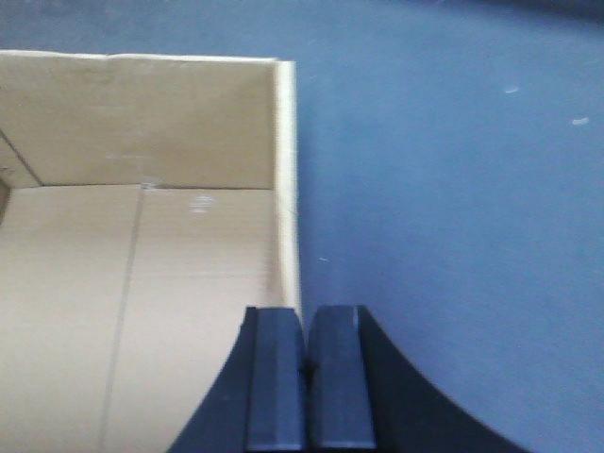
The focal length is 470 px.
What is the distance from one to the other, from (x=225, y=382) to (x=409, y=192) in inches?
18.38

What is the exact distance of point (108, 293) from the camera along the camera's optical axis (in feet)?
1.412

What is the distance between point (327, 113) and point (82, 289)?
0.336 metres

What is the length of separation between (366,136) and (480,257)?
193 millimetres

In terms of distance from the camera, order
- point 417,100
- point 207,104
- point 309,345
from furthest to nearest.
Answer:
point 417,100 → point 207,104 → point 309,345

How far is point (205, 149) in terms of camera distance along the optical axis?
1.415 ft

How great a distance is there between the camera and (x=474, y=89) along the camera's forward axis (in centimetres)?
61.9

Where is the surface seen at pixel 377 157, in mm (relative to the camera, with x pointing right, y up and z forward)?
(89, 64, 550)

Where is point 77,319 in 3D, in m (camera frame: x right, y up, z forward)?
(-0.197, -0.095, 0.415)

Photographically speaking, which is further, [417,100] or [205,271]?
[417,100]

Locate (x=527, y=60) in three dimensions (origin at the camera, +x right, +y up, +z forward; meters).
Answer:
(0.322, 0.216, 0.676)

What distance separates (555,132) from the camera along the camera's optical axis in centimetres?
60.5

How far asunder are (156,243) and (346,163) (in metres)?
0.230

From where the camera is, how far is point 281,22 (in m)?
0.677

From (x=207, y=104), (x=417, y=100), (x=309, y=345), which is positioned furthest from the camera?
(x=417, y=100)

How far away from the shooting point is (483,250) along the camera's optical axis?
47.6 centimetres

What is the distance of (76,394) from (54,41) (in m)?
0.492

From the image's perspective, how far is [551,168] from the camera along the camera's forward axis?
566 mm

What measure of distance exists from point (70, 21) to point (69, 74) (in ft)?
1.254

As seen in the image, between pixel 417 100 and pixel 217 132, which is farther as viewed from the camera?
pixel 417 100

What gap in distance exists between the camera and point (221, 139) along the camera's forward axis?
1.393 ft

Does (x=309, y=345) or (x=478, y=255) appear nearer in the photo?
(x=309, y=345)

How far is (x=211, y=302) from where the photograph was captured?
0.428 metres
